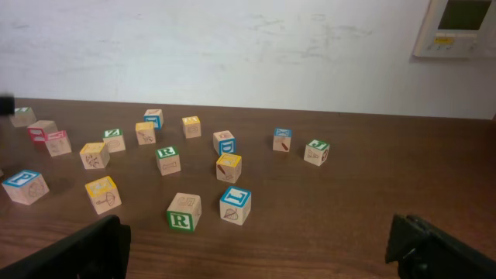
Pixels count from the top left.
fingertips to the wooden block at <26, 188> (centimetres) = 36.4
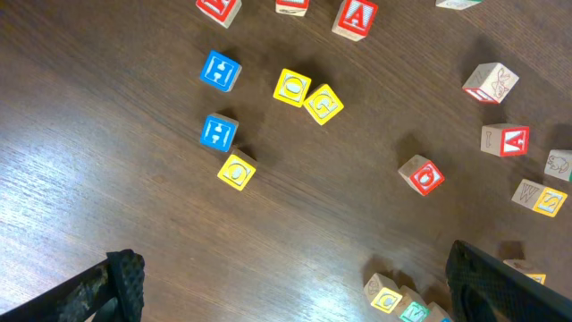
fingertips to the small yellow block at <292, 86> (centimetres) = 22.0
